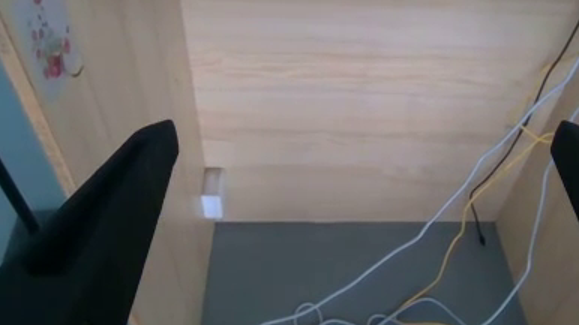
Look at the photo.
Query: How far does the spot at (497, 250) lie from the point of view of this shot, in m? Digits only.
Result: 1.240
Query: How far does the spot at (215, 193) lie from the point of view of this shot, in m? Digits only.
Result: 1.083
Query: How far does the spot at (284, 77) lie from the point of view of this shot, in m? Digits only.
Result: 0.953
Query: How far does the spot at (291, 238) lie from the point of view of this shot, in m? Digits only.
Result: 1.259
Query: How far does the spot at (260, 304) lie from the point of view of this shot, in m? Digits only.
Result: 1.154
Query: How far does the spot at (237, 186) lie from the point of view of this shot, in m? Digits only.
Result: 1.184
